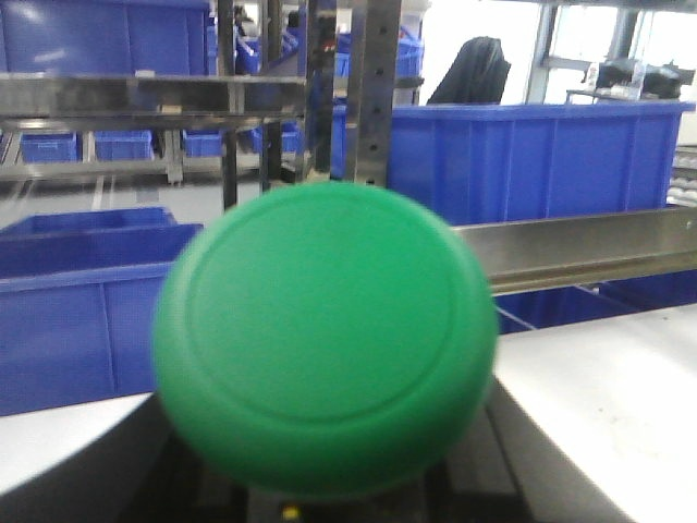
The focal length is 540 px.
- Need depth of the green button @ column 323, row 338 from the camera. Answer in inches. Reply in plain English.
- About 2.7 inches.
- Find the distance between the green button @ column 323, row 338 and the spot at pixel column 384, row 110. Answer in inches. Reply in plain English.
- It's about 27.0 inches.
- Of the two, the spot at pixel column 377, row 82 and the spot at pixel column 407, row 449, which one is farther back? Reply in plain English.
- The spot at pixel column 377, row 82 is further.
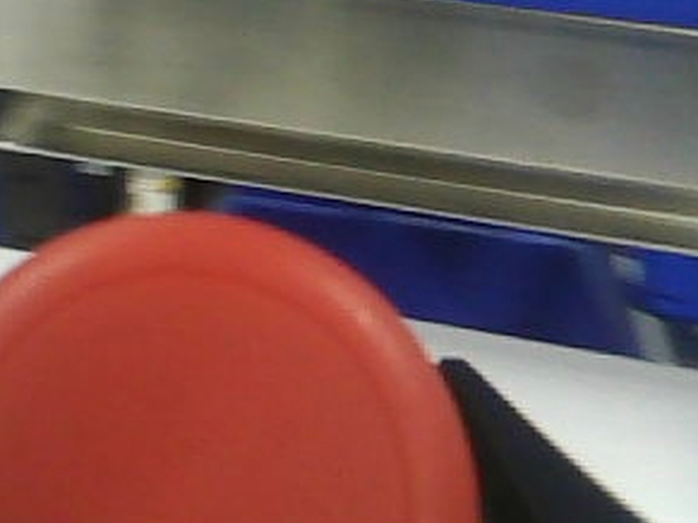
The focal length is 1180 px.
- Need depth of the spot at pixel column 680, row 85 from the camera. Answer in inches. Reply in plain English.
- About 19.5 inches.
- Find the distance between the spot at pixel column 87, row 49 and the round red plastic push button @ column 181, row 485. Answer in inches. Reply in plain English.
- It's about 17.6 inches.
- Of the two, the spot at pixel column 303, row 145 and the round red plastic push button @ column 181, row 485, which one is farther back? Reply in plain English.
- The spot at pixel column 303, row 145 is further.
